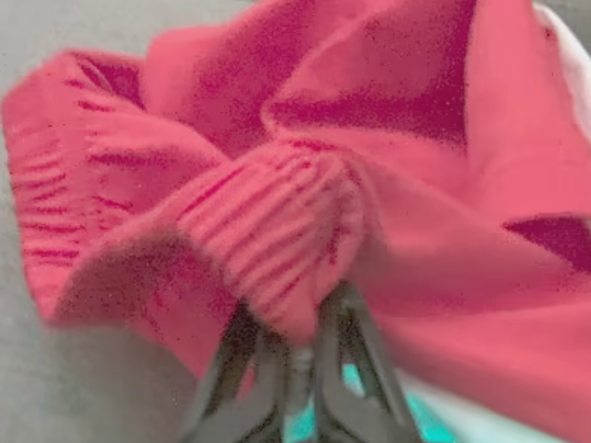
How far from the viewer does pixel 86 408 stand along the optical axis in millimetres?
162

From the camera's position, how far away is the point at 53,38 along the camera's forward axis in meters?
0.279

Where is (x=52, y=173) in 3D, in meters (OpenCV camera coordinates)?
(-0.055, -0.011, 0.168)

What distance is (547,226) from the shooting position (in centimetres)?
14.7

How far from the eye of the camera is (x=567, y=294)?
132mm

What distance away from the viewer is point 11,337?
0.172 m

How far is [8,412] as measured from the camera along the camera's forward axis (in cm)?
15.9

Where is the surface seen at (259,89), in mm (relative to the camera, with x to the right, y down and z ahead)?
(-10, -37, 212)

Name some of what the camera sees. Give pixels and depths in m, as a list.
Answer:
- cloth [380, 96]: 0.204 m

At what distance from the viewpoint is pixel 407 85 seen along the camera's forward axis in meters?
0.203

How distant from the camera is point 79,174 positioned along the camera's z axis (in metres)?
0.162
